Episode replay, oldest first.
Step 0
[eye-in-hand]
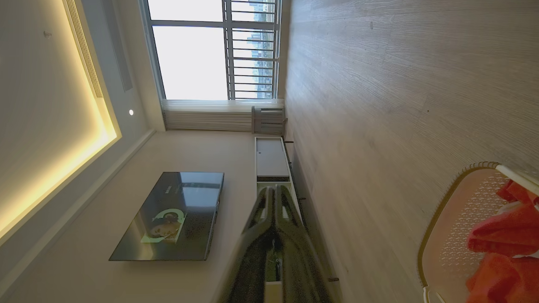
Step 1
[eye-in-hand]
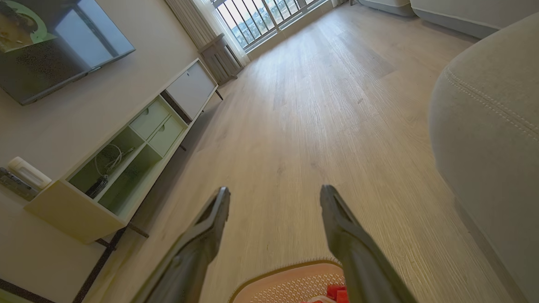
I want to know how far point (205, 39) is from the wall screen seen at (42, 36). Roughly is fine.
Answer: 2.2 m
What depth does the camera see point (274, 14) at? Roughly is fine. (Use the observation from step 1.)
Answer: 3.6 m
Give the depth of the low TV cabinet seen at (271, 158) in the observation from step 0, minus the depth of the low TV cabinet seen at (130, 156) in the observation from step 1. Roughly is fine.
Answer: 1.1 m
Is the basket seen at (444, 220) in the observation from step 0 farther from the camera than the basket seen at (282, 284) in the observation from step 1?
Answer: no
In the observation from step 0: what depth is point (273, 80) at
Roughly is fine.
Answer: 4.0 m
